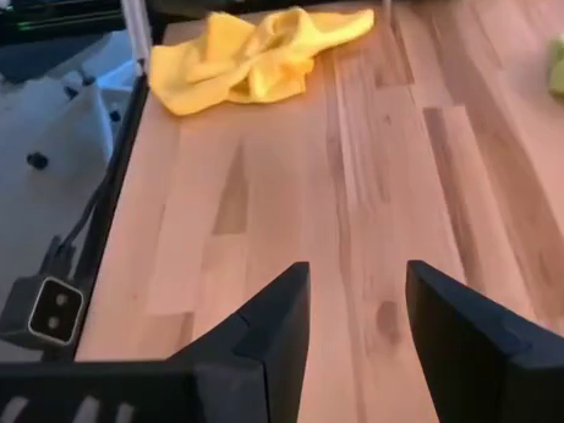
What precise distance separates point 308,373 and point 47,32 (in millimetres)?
606

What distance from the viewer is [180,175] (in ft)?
1.364

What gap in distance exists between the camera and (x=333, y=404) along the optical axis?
0.894 ft

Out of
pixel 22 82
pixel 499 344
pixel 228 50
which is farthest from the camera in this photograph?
pixel 22 82

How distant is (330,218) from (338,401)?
0.495ft

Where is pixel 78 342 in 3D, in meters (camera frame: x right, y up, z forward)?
(-0.162, -0.106, 0.336)

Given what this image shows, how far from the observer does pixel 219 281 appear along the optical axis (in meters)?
0.342

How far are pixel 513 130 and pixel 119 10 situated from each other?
0.548m

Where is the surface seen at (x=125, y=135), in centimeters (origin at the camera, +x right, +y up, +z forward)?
(-17.4, 8.6, 46.4)

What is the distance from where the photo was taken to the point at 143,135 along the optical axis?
459 mm

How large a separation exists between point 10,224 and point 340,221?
1.553 meters

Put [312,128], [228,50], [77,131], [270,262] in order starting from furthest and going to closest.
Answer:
[77,131]
[228,50]
[312,128]
[270,262]

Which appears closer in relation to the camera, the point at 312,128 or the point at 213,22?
the point at 312,128

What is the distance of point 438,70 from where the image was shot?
432mm

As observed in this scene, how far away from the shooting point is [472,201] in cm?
33.6

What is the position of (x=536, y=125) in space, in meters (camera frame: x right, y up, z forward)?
(0.253, 0.086, 0.367)

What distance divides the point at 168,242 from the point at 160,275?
3.2 cm

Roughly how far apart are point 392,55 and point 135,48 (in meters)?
0.319

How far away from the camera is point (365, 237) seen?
0.337 metres

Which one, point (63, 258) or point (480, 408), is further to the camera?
point (63, 258)

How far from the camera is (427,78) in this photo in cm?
42.8

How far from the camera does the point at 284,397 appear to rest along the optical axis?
0.231 feet
